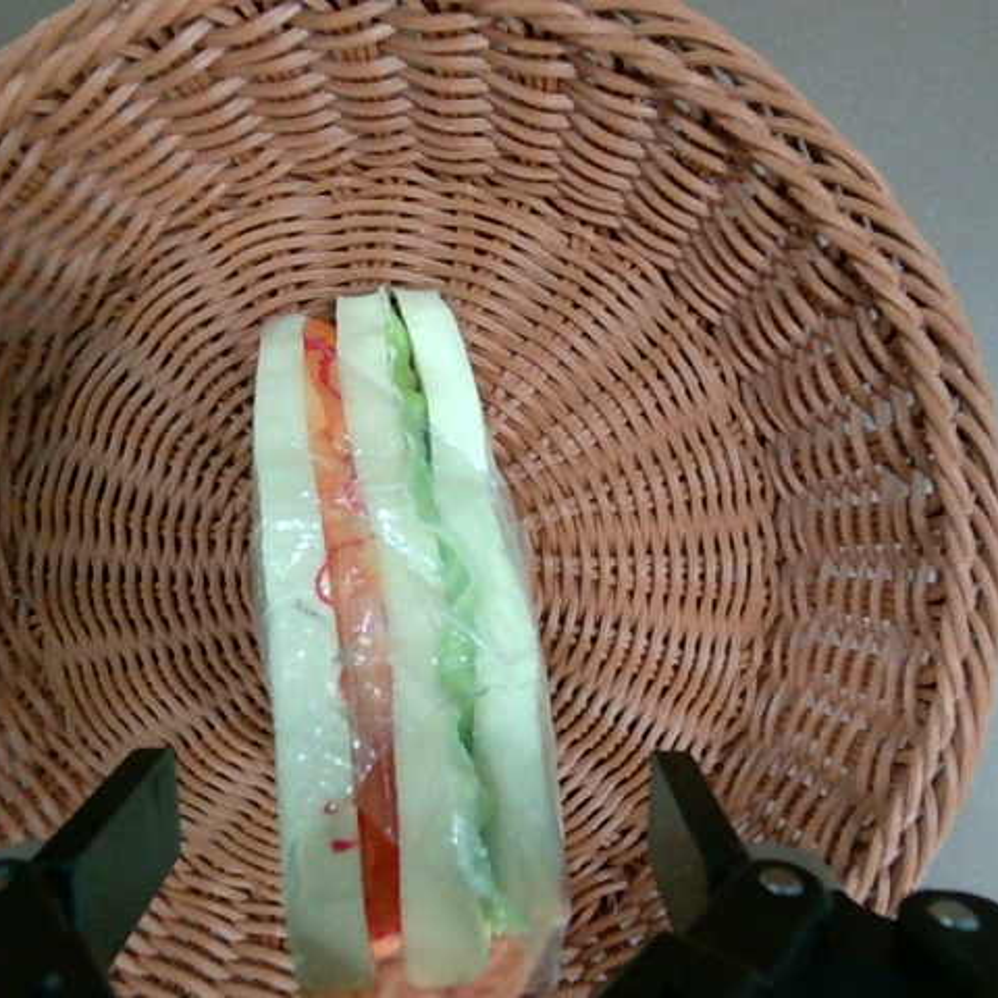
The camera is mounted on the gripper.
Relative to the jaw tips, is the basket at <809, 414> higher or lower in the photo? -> higher
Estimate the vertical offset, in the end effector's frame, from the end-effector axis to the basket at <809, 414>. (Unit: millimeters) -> up by 69
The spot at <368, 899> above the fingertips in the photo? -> no
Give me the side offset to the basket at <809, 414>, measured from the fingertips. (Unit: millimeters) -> right by 96
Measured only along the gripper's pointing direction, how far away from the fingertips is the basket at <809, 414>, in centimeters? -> 5.2
